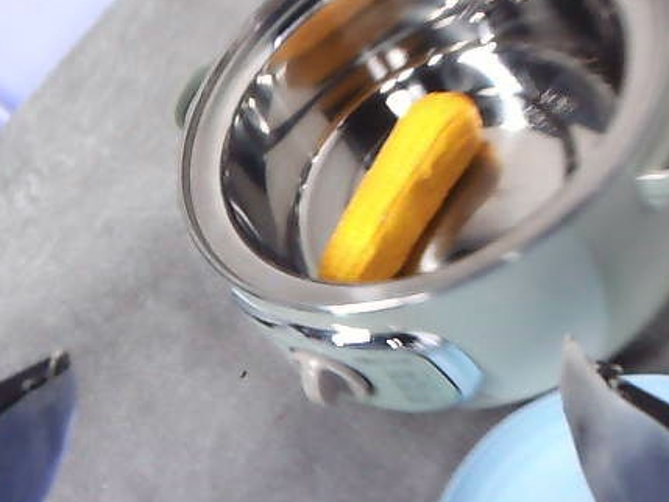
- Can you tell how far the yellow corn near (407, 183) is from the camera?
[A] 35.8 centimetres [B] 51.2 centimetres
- [A] 35.8 centimetres
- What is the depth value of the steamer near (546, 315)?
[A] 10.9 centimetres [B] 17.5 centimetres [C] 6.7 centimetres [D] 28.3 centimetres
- [D] 28.3 centimetres
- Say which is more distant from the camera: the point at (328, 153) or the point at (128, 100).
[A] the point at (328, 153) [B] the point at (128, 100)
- [B] the point at (128, 100)
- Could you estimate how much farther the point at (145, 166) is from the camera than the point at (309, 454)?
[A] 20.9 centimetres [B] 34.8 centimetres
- [A] 20.9 centimetres
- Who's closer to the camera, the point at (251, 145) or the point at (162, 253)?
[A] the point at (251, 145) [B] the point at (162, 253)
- [A] the point at (251, 145)
